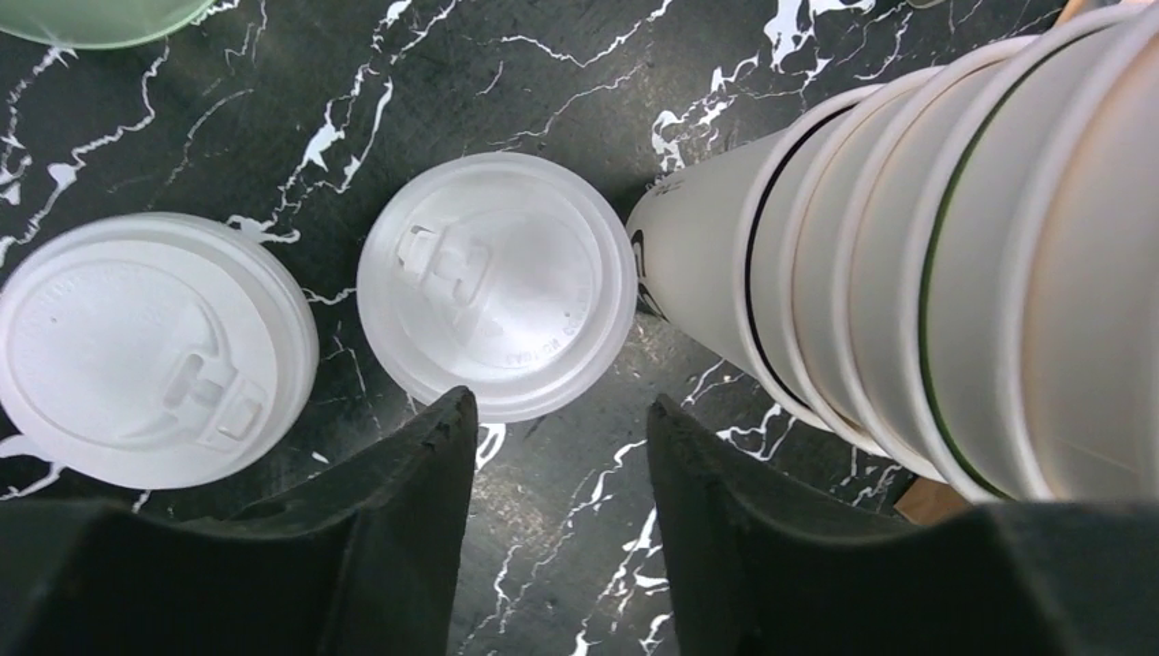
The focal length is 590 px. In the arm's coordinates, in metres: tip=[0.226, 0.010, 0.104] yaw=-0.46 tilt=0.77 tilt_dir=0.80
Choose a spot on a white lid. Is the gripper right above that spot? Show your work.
White lid: at (496, 269)
Going straight down, the gripper lands at: (508, 356)
Offset right in the image ≈ -0.005 m
Offset up in the image ≈ 0.031 m
Image right, in the arm's axes = (cos(yaw), sin(yaw)) = (cos(-0.46), sin(-0.46)) = (0.896, -0.444)
Image up, in the arm's axes = (-sin(yaw), cos(yaw)) = (0.444, 0.896)
Move = offset right · image right + offset up · image up = -0.005 · (0.896, -0.444) + 0.031 · (0.444, 0.896) = (0.009, 0.030) m
Goal = tip + move = (0.226, 0.010) + (0.009, 0.030) = (0.235, 0.040) m
Distance to move = √(0.009² + 0.030²) = 0.031 m
Lined up (within 0.02 m)? 0.031 ≥ 0.02, so no
